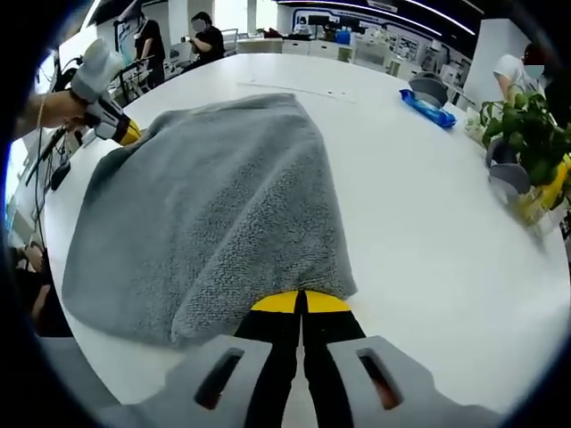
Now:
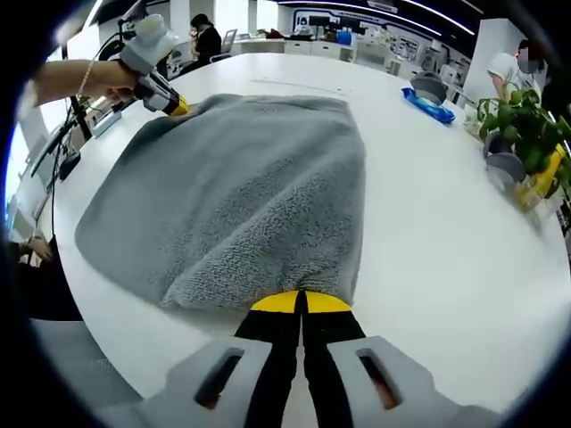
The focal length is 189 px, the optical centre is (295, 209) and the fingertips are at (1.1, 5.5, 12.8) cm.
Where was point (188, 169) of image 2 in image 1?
[153, 197]
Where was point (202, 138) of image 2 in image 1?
[158, 163]
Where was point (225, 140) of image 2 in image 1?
[182, 159]
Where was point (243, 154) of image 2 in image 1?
[204, 169]
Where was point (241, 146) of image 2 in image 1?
[200, 162]
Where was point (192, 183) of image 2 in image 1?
[161, 210]
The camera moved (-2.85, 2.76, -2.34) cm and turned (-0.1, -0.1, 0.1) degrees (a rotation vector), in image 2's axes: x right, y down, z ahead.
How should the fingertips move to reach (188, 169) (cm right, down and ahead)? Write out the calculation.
In image 1: (153, 197)
Lens distortion: too large to triangulate
Estimated depth ≈ 16.8 cm
Right of the camera ≈ -10.9 cm
Down from the camera ≈ -4.0 cm
Offset = (right, down, depth) - fingertips = (-10.9, -4.0, 16.8) - (1.1, 5.5, 12.8) = (-12.0, -9.5, 4.0) cm
Between the fingers? no
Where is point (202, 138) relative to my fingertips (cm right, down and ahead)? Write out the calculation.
In image 1: (158, 163)
Lens distortion: too large to triangulate
Estimated depth ≈ 19.3 cm
Right of the camera ≈ -11.0 cm
Down from the camera ≈ -8.3 cm
Offset = (right, down, depth) - fingertips = (-11.0, -8.3, 19.3) - (1.1, 5.5, 12.8) = (-12.1, -13.8, 6.5) cm
Between the fingers? no
